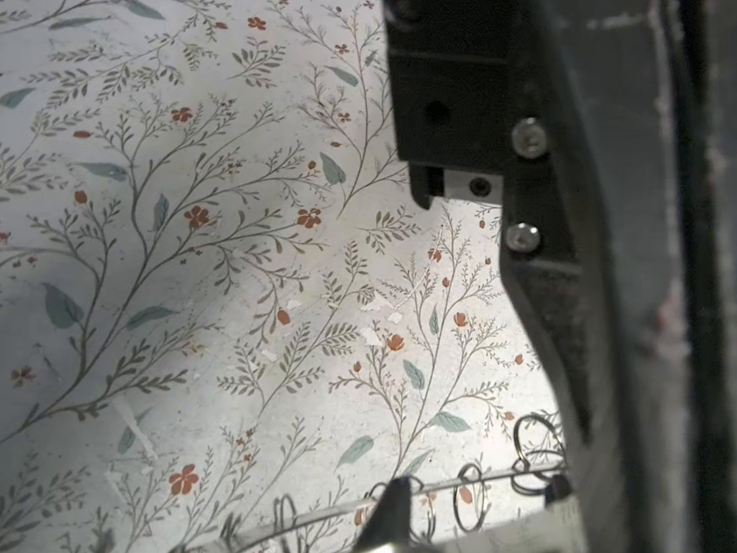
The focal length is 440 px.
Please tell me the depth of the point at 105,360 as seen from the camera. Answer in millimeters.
309

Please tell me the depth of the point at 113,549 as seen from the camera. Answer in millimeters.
272

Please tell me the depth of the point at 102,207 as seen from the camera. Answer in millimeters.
349

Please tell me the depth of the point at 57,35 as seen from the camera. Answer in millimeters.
402

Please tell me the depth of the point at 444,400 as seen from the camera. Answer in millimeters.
327

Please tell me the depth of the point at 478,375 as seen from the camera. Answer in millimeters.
339

